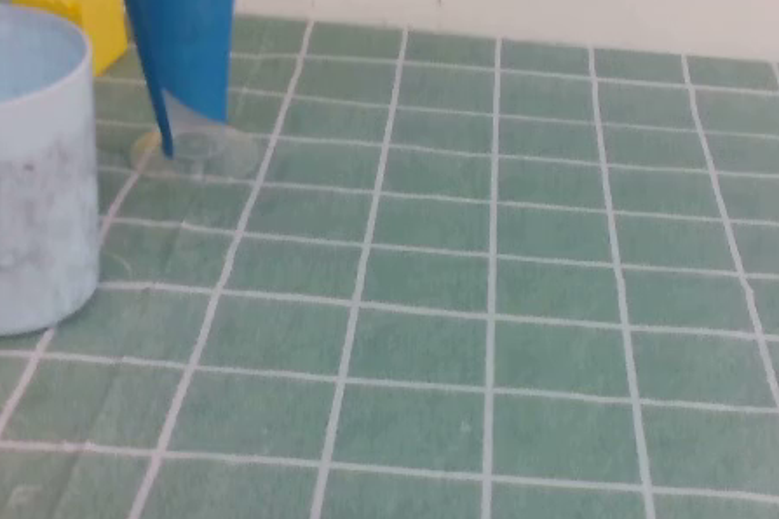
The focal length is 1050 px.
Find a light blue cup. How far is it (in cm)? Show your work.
Position in the image: (46, 256)
Edge pixels: (13, 7), (13, 333)
Size in pixels = 333 - 7 = 326 px
True size ≈ 10.5 cm
Depth = focal length · true size / size in pixels = 1050 · 10.5 / 326 = 33.8 cm
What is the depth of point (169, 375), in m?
0.338
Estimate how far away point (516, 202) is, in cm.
43.9
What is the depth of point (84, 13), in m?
0.473
